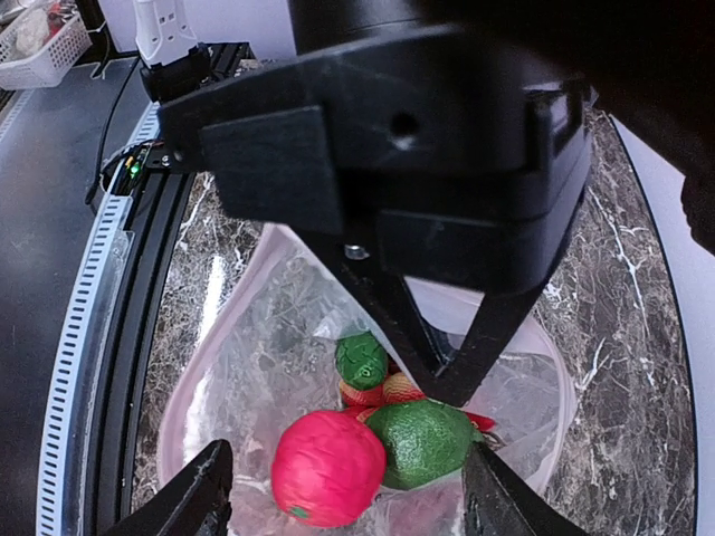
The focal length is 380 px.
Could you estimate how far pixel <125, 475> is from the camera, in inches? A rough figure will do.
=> I'd say 12 inches.
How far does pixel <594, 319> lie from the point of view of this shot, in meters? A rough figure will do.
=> 0.41 meters or so.
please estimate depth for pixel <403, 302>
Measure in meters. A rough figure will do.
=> 0.10 meters or so.
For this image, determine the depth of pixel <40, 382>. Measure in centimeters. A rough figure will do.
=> That's 33 centimeters.
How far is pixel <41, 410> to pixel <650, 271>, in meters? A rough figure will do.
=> Straight line: 0.83 meters.
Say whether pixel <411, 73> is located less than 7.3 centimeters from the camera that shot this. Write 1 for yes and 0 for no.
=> 1
